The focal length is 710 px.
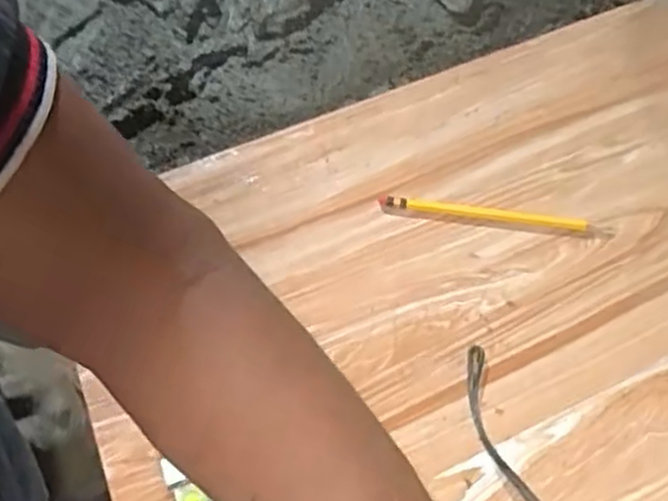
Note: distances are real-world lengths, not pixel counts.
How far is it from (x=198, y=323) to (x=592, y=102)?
41.0 cm

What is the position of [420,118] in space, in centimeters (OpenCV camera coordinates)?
(6.6, -10.1, 54.8)

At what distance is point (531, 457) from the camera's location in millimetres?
429

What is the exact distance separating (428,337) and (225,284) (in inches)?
8.69

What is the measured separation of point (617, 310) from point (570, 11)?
277 mm

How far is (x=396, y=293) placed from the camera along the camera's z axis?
0.477m

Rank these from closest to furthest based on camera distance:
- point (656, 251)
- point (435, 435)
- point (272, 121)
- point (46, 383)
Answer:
point (435, 435) < point (656, 251) < point (272, 121) < point (46, 383)

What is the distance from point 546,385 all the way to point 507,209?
0.126m

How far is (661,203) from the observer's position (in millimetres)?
506

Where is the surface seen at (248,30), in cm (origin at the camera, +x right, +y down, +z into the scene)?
(-7.2, -18.7, 60.7)

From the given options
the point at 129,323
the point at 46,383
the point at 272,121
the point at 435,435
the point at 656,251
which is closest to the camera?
the point at 129,323

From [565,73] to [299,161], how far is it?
22.5 cm

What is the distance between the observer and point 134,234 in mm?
248

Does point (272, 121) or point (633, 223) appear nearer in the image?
point (633, 223)

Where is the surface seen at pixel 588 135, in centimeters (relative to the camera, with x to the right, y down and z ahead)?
(19.1, -8.7, 53.6)

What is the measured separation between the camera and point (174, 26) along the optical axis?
2.038ft

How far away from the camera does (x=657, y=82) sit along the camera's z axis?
55.8 cm

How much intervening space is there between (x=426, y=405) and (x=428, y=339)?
0.043 m

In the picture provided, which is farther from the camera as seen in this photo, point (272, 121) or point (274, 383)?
point (272, 121)

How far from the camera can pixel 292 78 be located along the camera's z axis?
590mm

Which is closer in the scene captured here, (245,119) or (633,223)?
(633,223)

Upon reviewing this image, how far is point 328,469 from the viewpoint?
27.0 centimetres

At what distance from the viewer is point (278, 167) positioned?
0.528 metres
